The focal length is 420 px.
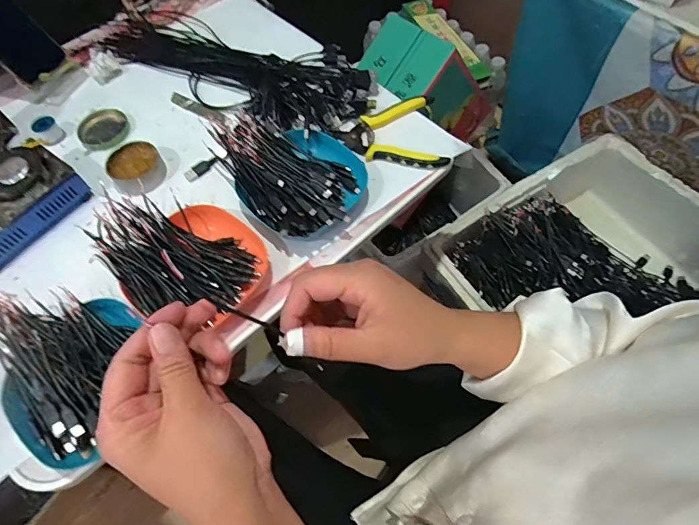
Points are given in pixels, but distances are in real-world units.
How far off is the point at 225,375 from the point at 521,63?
82.0cm

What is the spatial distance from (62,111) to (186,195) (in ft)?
0.845

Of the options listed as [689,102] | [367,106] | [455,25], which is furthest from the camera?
[455,25]

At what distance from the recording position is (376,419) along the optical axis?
1.597 feet

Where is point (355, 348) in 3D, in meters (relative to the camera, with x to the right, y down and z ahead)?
(0.004, 0.056, 0.275)

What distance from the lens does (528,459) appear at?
0.274 m

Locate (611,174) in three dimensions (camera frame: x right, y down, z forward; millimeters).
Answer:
(493, -165, 794)

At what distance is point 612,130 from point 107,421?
35.86 inches

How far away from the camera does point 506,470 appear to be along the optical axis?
0.911 feet

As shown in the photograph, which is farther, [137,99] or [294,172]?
[137,99]

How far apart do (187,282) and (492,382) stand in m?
0.308

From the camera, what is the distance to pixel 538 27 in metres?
0.740

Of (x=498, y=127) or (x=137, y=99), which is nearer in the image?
(x=137, y=99)

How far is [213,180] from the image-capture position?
533mm

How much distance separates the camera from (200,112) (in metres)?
0.592

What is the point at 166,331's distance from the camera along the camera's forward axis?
24.9 cm

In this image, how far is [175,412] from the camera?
22.9 centimetres

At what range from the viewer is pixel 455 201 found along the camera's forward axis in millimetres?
1042

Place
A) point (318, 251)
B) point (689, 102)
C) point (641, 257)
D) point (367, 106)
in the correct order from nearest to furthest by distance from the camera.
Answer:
point (318, 251) < point (367, 106) < point (689, 102) < point (641, 257)

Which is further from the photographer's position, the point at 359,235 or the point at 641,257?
the point at 641,257

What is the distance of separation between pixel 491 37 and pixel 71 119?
3.572 ft

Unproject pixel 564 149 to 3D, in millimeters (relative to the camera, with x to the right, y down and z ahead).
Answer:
(466, -245, 915)

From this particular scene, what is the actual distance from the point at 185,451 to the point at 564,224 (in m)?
0.683
